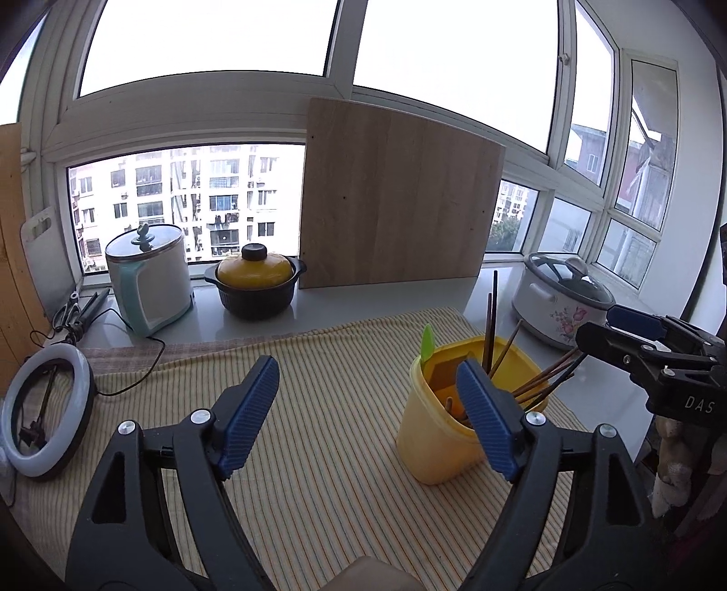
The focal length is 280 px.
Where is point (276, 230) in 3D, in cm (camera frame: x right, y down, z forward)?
(-21.1, -13.5, 64.4)

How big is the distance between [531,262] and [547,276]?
0.235 ft

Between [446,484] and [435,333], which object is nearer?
[446,484]

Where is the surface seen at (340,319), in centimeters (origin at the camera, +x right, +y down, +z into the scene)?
(-4.6, 6.4, 54.1)

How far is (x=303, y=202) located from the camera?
537 mm

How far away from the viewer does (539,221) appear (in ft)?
3.173

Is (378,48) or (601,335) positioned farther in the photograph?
(378,48)

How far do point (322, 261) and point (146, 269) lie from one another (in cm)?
37.0

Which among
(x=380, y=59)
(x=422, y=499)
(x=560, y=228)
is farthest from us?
(x=560, y=228)

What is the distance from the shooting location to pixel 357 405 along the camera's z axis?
1.189 feet

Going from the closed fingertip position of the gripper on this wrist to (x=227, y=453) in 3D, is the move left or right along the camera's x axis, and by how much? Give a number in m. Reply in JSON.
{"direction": "left", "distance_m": 0.040}

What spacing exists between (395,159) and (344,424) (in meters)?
0.522

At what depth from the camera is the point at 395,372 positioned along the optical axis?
0.427 metres

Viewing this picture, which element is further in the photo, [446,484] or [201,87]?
[201,87]

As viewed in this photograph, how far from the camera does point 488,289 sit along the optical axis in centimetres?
76.3

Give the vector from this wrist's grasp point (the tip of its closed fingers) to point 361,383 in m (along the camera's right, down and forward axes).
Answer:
(-0.003, 0.108, 0.270)

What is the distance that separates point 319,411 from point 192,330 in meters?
0.280

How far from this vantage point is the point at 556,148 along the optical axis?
0.819 meters

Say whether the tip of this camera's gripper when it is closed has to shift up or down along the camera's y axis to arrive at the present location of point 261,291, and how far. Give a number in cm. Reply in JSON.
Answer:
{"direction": "up", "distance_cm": 2.7}

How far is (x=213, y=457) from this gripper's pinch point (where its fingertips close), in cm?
8.3

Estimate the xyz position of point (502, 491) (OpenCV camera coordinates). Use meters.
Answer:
(0.172, 0.255, 0.247)

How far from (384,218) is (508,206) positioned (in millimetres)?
602

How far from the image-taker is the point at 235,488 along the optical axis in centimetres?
22.2

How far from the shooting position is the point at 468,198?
68.9 cm

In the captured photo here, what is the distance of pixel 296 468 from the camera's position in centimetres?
26.3

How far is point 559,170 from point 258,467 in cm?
128.0

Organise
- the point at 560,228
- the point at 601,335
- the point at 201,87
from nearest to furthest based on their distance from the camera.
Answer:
the point at 601,335
the point at 201,87
the point at 560,228
